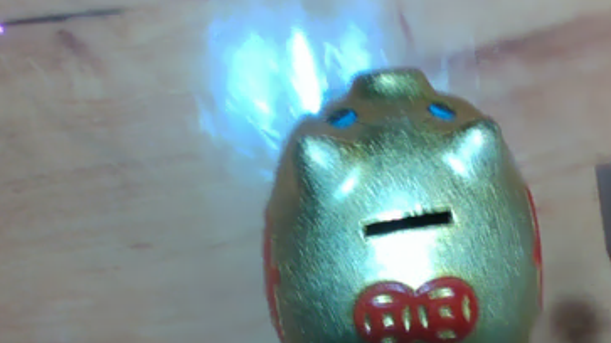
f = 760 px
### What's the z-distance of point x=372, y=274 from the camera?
30.3 cm.

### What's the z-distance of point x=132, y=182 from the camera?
42.7 cm.

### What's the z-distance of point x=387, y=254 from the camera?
30.4 cm.

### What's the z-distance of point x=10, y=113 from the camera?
43.0 cm.

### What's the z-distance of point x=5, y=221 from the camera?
42.9 cm.

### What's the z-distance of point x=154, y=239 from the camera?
42.6 cm.

